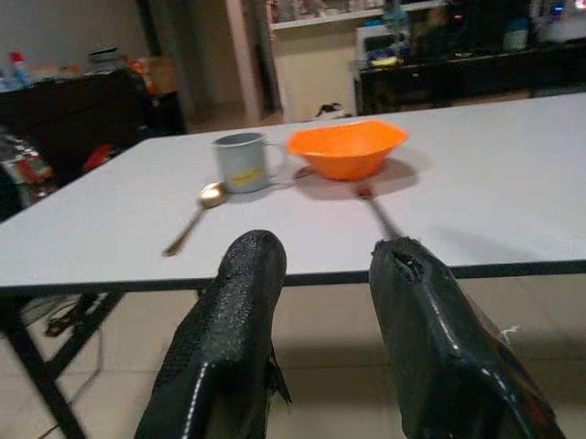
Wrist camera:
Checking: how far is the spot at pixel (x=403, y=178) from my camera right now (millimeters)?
527mm.
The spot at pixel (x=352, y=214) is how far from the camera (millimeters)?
448mm.
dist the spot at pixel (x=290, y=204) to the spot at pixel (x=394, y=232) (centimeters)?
15.2cm.
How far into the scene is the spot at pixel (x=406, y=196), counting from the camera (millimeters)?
475mm.
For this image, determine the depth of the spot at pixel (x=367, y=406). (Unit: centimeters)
88.5cm.
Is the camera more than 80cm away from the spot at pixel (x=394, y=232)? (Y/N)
N.
